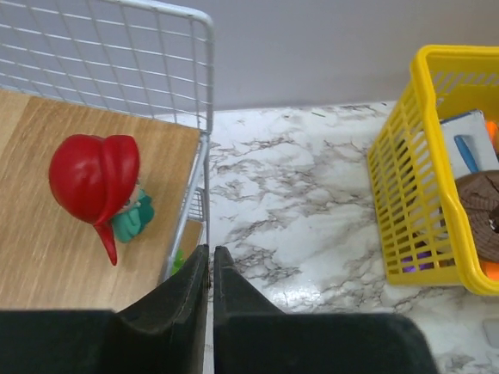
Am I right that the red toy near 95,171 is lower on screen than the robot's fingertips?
no
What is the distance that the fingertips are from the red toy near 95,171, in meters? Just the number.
0.060
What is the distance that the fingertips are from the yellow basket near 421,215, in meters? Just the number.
0.408
